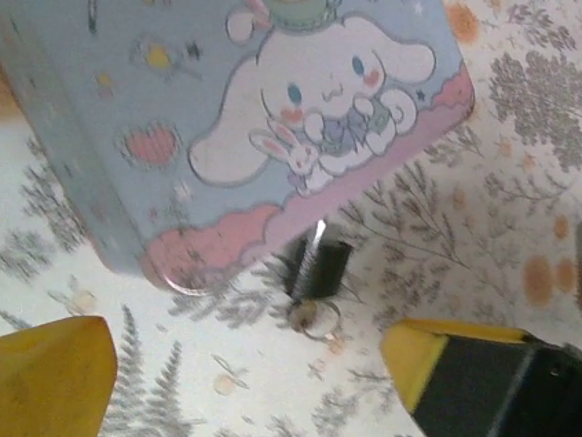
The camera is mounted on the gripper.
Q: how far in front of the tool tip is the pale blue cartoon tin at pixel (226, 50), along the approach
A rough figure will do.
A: 4 inches
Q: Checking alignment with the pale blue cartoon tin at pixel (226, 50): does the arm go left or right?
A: left
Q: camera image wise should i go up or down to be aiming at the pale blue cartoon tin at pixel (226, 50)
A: up
